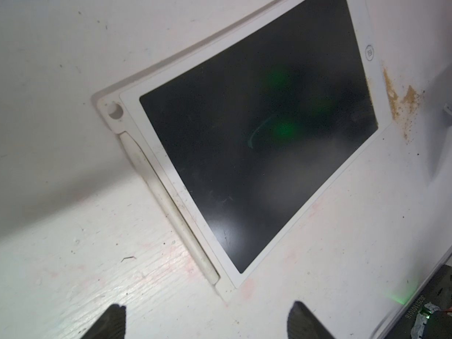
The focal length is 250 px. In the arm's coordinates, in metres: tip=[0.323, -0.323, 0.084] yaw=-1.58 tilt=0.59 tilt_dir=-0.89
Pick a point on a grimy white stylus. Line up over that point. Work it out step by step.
Grimy white stylus: at (164, 202)
Where the gripper would land: (156, 246)
Offset right in the picture ≈ 0.007 m
Offset up in the picture ≈ 0.027 m
Picture right, in the arm's axes = (cos(yaw), sin(yaw)) = (cos(-1.58), sin(-1.58)) = (-0.009, -1.000)
Picture up, in the arm's axes = (-sin(yaw), cos(yaw)) = (1.000, -0.009)
Move = offset right * picture right + offset up * picture up = 0.007 * (-0.009, -1.000) + 0.027 * (1.000, -0.009) = (0.027, -0.007) m
Target = tip + move = (0.323, -0.323) + (0.027, -0.007) = (0.350, -0.330) m
Length of the move = sqrt(0.027^2 + (-0.007)^2) = 0.028 m
Already lined up (within 0.02 m)? 0.028 >= 0.02, so no
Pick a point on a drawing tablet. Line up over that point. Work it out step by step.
Drawing tablet: at (256, 123)
Where the gripper would land: (156, 246)
Offset right in the picture ≈ 0.080 m
Offset up in the picture ≈ 0.077 m
Picture right, in the arm's axes = (cos(yaw), sin(yaw)) = (cos(-1.58), sin(-1.58)) = (-0.009, -1.000)
Picture up, in the arm's axes = (-sin(yaw), cos(yaw)) = (1.000, -0.009)
Move = offset right * picture right + offset up * picture up = 0.080 * (-0.009, -1.000) + 0.077 * (1.000, -0.009) = (0.076, -0.081) m
Target = tip + move = (0.323, -0.323) + (0.076, -0.081) = (0.399, -0.404) m
Length of the move = sqrt(0.076^2 + (-0.081)^2) = 0.111 m
Already lined up (within 0.02 m)? 0.111 >= 0.02, so no
